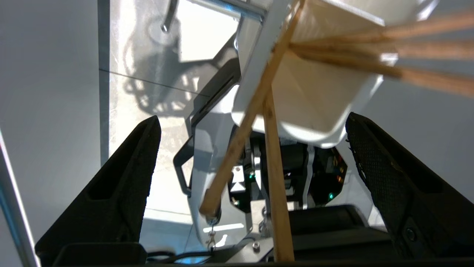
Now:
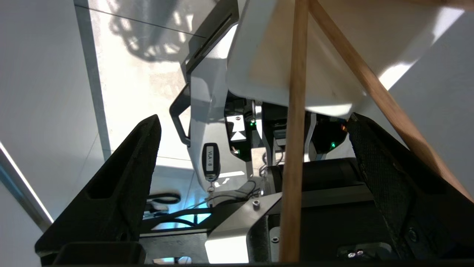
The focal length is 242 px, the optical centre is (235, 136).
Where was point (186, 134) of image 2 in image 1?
[188, 184]
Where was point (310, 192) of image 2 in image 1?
[310, 235]
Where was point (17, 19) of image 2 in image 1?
[53, 79]
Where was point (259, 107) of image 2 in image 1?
[258, 158]
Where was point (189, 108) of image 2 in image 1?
[191, 158]
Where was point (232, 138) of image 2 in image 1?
[231, 189]
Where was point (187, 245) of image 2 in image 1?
out of view
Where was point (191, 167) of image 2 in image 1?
[189, 222]
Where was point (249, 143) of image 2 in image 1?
[248, 196]
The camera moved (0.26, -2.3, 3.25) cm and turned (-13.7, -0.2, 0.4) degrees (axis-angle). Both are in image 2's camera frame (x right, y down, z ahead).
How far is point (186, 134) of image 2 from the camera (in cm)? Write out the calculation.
Match in image 1: (188, 184)
Lens distortion: small
Without the rotation = (188, 184) rotated by (13.7, 0.2, -0.4) degrees = (190, 126)
Shift in y = 126 − 134 = -8 px, too small to triangulate
Estimated depth ≈ 67.7 cm
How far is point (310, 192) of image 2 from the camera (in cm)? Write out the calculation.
Match in image 1: (310, 235)
Lens distortion: small
Without the rotation = (310, 235) rotated by (13.7, 0.2, -0.4) degrees = (307, 172)
Shift in y = 172 − 192 = -20 px
Pixels from centre = 172 − 136 = 36 px
Depth = (focal length × move down − pixels from centre × move ahead) / shift = (242 × (-2.3) − 36 × 3.25) / (-20) = (-556.6 − 117) / (-20) = -673.6 / (-20) = 33.7 cm
